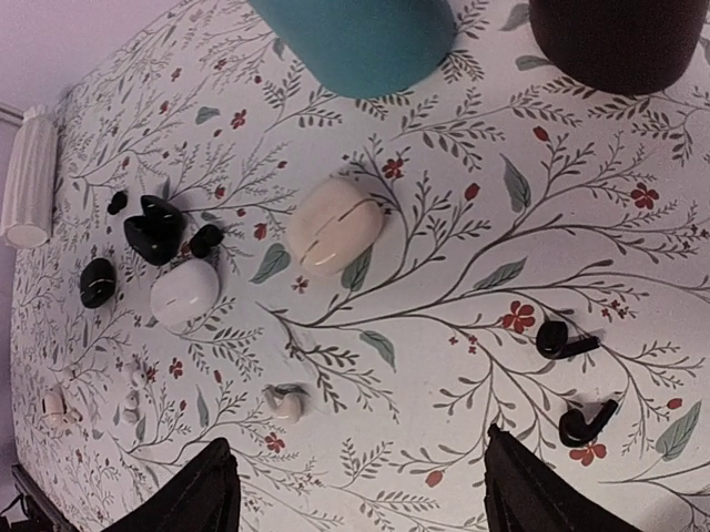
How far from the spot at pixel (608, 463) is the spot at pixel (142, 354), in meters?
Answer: 0.341 meters
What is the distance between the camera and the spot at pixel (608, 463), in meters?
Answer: 0.137 meters
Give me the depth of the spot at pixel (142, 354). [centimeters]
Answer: 28.6 centimeters
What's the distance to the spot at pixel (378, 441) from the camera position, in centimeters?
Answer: 18.9 centimeters
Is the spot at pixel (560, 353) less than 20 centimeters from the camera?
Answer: yep
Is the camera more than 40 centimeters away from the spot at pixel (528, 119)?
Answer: nope
